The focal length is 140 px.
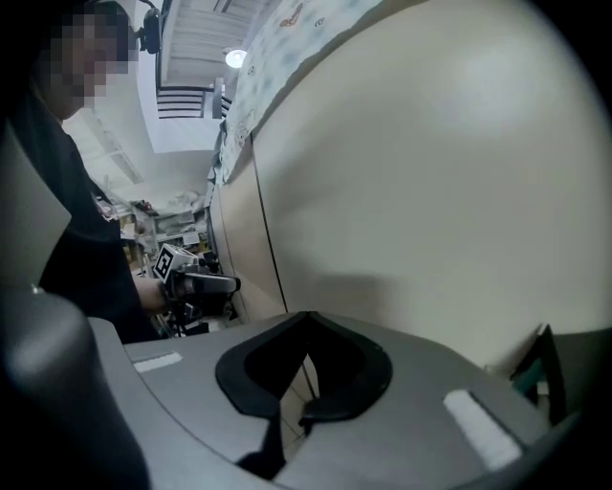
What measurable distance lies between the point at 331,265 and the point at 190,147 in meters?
2.502

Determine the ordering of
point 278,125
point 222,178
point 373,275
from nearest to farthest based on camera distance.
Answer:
point 373,275 < point 278,125 < point 222,178

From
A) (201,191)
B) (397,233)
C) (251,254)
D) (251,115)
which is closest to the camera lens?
(397,233)

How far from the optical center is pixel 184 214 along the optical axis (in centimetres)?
213.0

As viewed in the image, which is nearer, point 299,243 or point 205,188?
point 299,243

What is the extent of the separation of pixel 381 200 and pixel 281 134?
0.236 m

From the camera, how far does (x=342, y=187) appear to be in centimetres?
17.7

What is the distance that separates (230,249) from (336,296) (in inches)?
37.03

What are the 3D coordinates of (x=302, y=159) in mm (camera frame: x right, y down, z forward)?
(-8, -138, 218)

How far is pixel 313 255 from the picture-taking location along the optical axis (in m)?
0.255

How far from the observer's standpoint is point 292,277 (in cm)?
33.5

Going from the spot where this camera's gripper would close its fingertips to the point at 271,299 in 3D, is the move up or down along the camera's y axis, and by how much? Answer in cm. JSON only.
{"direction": "down", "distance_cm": 15.3}

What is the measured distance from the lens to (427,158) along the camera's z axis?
3.81 inches

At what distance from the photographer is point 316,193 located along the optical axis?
0.699 feet

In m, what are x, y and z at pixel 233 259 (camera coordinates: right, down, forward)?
(-0.525, 0.121, 0.960)

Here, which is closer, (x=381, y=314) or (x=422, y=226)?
(x=422, y=226)

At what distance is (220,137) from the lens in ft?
2.084

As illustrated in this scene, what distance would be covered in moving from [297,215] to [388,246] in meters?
0.166

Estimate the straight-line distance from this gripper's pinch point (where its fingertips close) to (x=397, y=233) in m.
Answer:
0.124

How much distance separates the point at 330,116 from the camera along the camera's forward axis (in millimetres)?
157

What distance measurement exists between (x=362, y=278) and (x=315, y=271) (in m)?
0.098

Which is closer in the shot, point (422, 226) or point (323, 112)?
point (422, 226)

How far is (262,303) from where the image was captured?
0.617 metres

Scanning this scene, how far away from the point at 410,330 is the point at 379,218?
0.477 ft

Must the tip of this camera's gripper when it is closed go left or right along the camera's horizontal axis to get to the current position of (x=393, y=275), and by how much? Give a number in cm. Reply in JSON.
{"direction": "right", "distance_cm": 10.6}

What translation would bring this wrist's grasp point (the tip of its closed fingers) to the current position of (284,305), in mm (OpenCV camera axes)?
(-64, 140, 313)

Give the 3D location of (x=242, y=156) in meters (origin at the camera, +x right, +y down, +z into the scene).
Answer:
(-0.226, -0.301, 0.434)
